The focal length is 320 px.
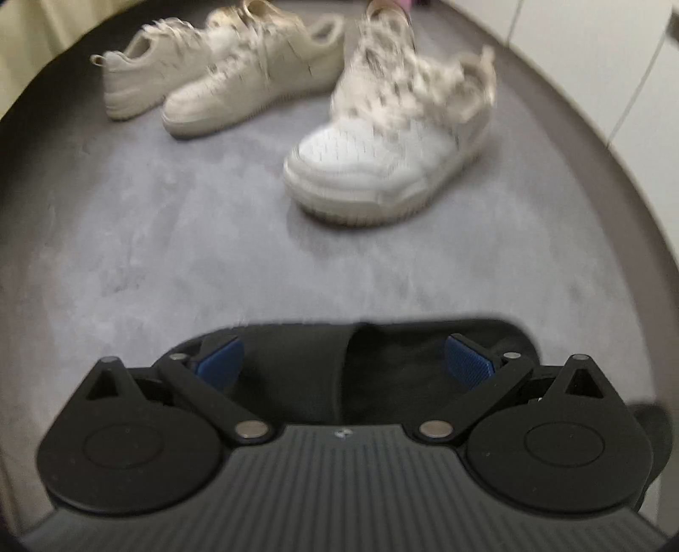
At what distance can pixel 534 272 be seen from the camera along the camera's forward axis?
0.915 feet

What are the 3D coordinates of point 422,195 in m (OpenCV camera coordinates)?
(0.075, -0.068, 0.297)

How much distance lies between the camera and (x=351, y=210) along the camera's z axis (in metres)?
0.270

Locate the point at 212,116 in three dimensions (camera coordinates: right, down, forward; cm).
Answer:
(-16.4, -18.3, 33.5)

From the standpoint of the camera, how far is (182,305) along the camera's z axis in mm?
230

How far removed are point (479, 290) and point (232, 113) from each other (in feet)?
1.146

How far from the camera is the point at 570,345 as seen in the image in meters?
0.238

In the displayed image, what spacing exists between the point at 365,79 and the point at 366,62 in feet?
0.115

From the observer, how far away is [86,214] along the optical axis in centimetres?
26.9

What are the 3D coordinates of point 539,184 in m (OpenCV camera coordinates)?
(0.259, -0.107, 0.356)

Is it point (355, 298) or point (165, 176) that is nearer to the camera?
point (355, 298)

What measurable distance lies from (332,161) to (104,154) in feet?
1.121

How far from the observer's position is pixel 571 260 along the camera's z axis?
0.293 m

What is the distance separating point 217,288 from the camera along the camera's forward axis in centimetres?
24.2

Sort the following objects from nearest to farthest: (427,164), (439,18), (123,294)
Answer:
1. (123,294)
2. (427,164)
3. (439,18)

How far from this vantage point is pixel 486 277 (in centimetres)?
27.0

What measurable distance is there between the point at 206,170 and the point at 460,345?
1.026 feet

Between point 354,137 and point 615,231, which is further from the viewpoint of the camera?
point 615,231

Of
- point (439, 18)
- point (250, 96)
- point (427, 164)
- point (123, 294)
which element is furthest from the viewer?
point (439, 18)

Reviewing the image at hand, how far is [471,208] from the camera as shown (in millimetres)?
315

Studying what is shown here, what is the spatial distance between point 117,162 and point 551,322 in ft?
1.744

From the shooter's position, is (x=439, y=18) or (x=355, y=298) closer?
(x=355, y=298)

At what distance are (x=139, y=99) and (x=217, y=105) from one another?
169 mm
